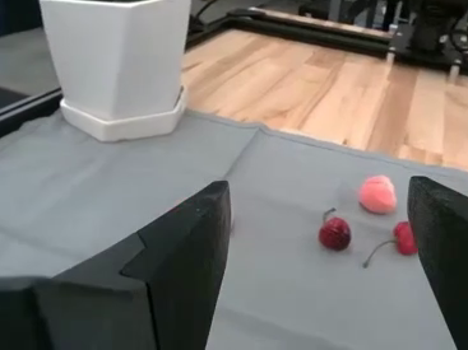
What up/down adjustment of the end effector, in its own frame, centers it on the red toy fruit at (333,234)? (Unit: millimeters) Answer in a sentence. The up/down offset of the red toy fruit at (333,234) from the tool axis, in the gripper's own frame, is 124 mm down.
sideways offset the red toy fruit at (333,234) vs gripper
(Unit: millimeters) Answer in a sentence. The off-center distance of the red toy fruit at (333,234) from the gripper centerline is 29 mm right.
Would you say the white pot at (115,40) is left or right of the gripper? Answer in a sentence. Horizontally, the white pot at (115,40) is offset from the gripper to the left.
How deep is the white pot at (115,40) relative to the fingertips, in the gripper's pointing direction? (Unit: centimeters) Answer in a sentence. Moving straight along its axis, the tool tip reaches the level of the white pot at (115,40) after 26.2 cm.
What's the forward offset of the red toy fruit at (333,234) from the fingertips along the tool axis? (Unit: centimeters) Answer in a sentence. Measured along the approach axis, the fingertips are short of the red toy fruit at (333,234) by 16.1 cm.
